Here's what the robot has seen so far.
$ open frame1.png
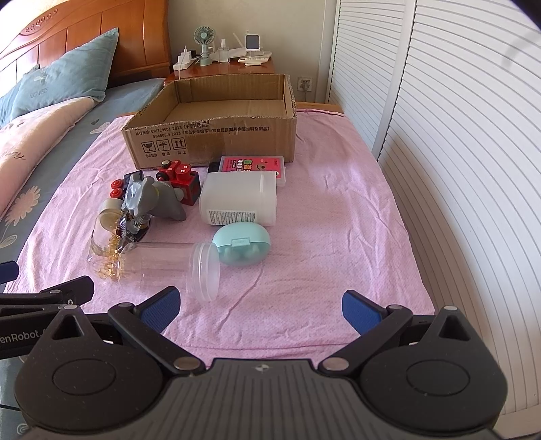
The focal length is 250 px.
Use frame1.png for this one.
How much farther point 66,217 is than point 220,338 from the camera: 10.1 centimetres.
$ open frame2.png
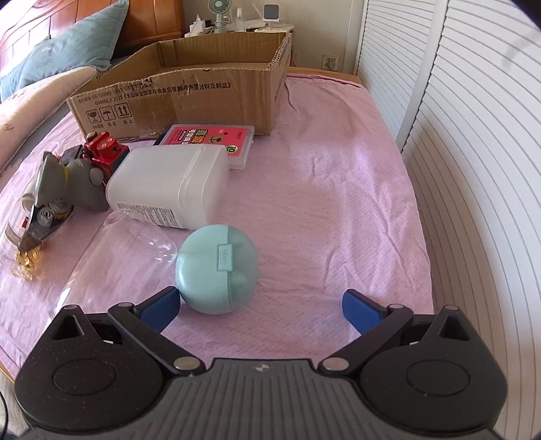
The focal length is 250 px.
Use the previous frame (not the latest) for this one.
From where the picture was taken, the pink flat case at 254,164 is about 33.3 centimetres away.
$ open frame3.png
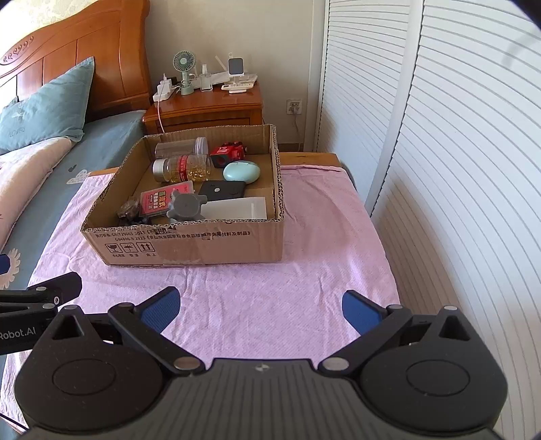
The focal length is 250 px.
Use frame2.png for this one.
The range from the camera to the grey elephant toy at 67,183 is 16.3 centimetres.
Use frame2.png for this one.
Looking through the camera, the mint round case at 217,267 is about 14.0 centimetres away.
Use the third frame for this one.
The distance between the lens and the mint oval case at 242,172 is 38.7 centimetres.
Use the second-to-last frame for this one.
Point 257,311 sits 14.9 centimetres from the camera.
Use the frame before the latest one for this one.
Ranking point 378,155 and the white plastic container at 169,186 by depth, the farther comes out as point 378,155.
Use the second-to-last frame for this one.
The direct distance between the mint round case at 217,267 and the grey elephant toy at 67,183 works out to 15.4 centimetres.
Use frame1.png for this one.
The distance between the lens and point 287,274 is 25.0 centimetres.
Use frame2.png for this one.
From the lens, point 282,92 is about 30.0 centimetres away.
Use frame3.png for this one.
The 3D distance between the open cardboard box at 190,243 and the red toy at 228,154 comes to 19.8 centimetres.
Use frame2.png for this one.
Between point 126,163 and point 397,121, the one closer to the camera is point 126,163.
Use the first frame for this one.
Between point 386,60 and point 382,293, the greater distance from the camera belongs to point 386,60.
